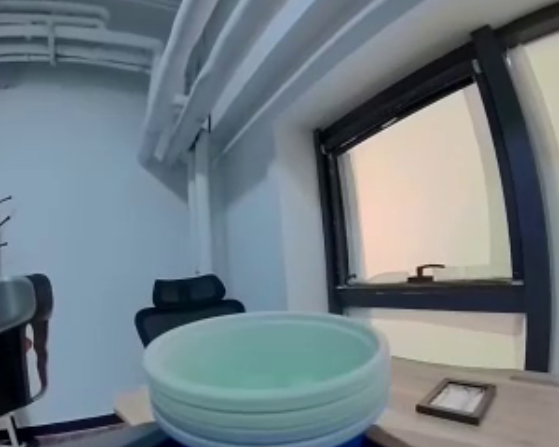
Determine whether the paper cups @ (269, 434) is located at a distance greater than 3 in from the camera.
Nope.
So is the spot at (30, 187) further from the camera than 100 in, would you say?
Nope.
Camera-to-spot at (289, 295) range? In inches, please. Tell me briefly.
I'd estimate 49.6 in.
Determine whether the spot at (116, 47) is positioned farther from the camera than the spot at (489, 220).
Yep.
